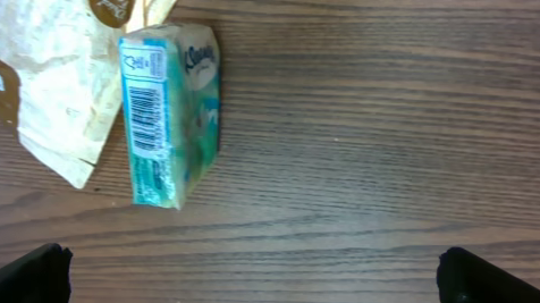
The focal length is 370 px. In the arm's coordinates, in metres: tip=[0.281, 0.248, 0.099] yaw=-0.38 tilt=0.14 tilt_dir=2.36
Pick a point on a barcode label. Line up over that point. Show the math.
Barcode label: at (146, 102)
Where the gripper would land: (291, 123)
Offset right in the image ≈ -0.052 m
Offset up in the image ≈ 0.025 m
Image right, in the arm's axes = (cos(yaw), sin(yaw)) = (cos(-0.38), sin(-0.38)) = (0.929, -0.371)
Image up, in the arm's axes = (-sin(yaw), cos(yaw)) = (0.371, 0.929)
Move = offset right × image right + offset up × image up = -0.052 × (0.929, -0.371) + 0.025 × (0.371, 0.929) = (-0.039, 0.043) m
Target = tip + move = (0.281, 0.248) + (-0.039, 0.043) = (0.242, 0.291) m
Distance to move = √((-0.039)² + 0.043²) = 0.058 m
Lined up before the move (within 0.02 m)? 0.058 ≥ 0.02, so no
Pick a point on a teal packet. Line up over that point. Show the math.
Teal packet: at (169, 52)
Where the gripper would land: (291, 123)
Offset right in the image ≈ -0.043 m
Offset up in the image ≈ 0.044 m
Image right, in the arm's axes = (cos(yaw), sin(yaw)) = (cos(-0.38), sin(-0.38)) = (0.929, -0.371)
Image up, in the arm's axes = (-sin(yaw), cos(yaw)) = (0.371, 0.929)
Move = offset right × image right + offset up × image up = -0.043 × (0.929, -0.371) + 0.044 × (0.371, 0.929) = (-0.024, 0.057) m
Target = tip + move = (0.281, 0.248) + (-0.024, 0.057) = (0.257, 0.305) m
Distance to move = √((-0.024)² + 0.057²) = 0.062 m
Lined up before the move (within 0.02 m)? 0.062 ≥ 0.02, so no
